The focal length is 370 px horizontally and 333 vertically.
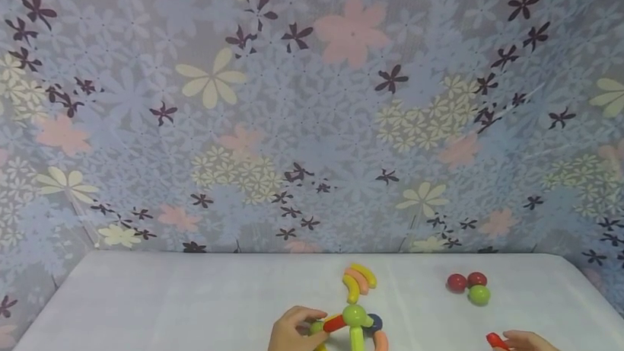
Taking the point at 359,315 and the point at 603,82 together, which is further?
the point at 603,82

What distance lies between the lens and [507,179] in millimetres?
671

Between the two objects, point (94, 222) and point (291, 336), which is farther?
point (94, 222)

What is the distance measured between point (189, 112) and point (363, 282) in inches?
17.43

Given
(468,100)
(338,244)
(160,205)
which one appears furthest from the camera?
(338,244)

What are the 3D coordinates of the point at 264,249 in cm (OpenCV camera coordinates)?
(-10.1, 17.3, 76.6)

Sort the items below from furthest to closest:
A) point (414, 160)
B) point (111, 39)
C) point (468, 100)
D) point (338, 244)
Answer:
point (338, 244) > point (414, 160) > point (468, 100) > point (111, 39)

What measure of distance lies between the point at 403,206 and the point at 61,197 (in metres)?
0.621

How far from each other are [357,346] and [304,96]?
401 mm

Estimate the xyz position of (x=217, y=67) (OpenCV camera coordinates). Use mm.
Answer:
(-125, -157, 498)

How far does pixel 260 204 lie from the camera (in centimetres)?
66.9

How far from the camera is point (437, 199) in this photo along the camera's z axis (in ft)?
2.218

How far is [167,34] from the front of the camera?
1.552ft

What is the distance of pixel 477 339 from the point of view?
1.884 feet

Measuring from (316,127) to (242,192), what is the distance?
19.4 centimetres

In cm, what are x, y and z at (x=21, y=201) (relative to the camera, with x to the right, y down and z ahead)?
(-44.1, 4.4, 55.8)

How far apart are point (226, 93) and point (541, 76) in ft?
1.533

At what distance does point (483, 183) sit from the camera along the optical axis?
0.660 metres

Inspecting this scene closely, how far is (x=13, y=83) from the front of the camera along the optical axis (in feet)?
1.695

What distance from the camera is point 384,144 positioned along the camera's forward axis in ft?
1.886

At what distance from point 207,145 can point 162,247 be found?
329mm

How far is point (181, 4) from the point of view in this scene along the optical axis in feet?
1.479

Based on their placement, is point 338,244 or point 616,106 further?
point 338,244
